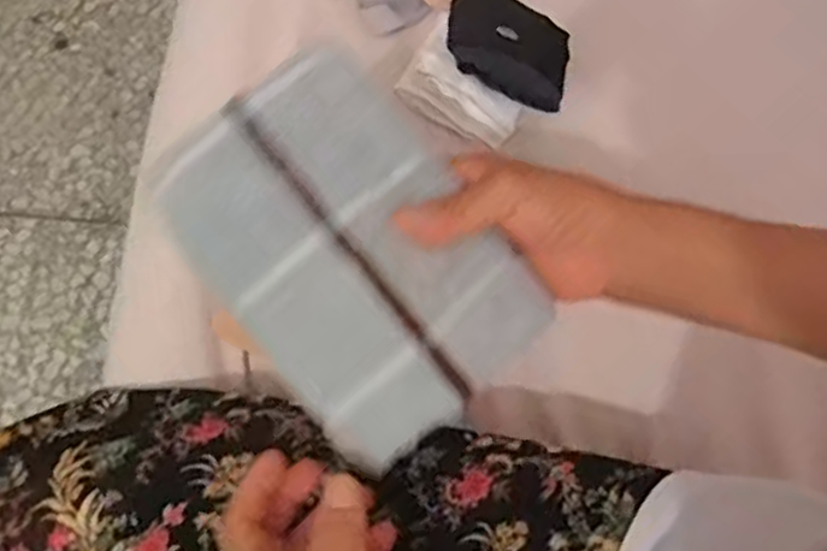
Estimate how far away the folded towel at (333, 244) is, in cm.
39.3
